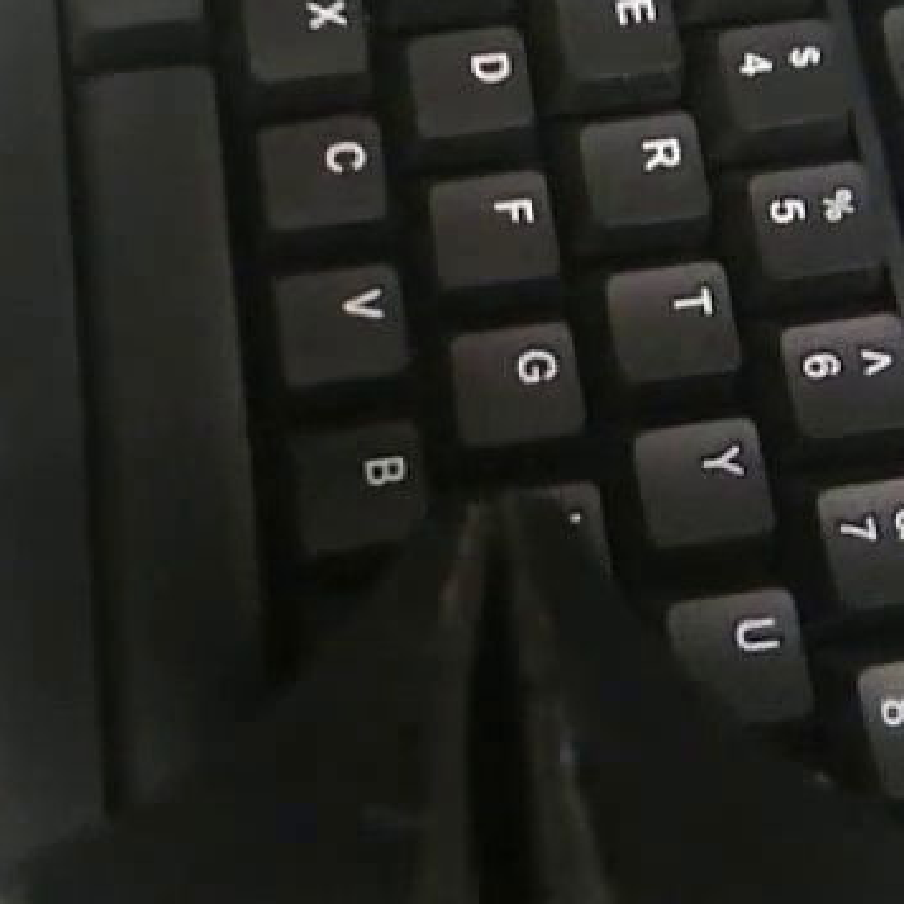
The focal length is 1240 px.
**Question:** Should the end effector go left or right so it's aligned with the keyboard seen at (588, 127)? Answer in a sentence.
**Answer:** Aligning the TCP with the keyboard requires a shift to the right.

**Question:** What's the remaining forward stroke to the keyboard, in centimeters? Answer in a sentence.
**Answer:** Looking down the gripper's axis, the fingertips are behind the keyboard by 4.9 cm.

